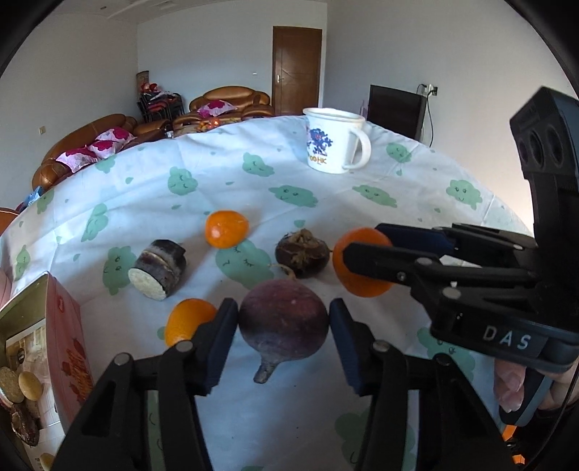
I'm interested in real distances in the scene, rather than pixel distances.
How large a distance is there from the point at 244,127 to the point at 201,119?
3010 mm

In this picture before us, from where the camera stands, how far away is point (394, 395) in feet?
0.165

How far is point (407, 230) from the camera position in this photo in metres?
0.130

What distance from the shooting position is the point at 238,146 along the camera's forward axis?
335 mm

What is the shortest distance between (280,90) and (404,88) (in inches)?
110.59

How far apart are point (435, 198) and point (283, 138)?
0.282 metres

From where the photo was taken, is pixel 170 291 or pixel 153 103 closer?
pixel 170 291

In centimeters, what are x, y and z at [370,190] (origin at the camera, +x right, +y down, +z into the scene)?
(12.6, -8.4, 29.7)

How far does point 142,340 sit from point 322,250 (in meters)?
0.156

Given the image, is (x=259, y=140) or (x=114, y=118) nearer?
(x=259, y=140)

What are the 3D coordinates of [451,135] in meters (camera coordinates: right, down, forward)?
(1.024, -0.684, 0.919)

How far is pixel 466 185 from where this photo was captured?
0.858 ft

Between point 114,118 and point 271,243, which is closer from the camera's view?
point 271,243

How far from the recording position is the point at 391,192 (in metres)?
0.296

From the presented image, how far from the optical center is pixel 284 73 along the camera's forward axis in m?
3.095

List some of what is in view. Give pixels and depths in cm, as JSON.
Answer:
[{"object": "purple fruit", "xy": [284, 322], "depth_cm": 10.2}, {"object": "white mug", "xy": [334, 141], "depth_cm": 29.4}, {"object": "tablecloth", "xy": [416, 181], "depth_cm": 30.9}]

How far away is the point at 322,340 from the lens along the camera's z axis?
0.353 ft

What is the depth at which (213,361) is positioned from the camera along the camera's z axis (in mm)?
74
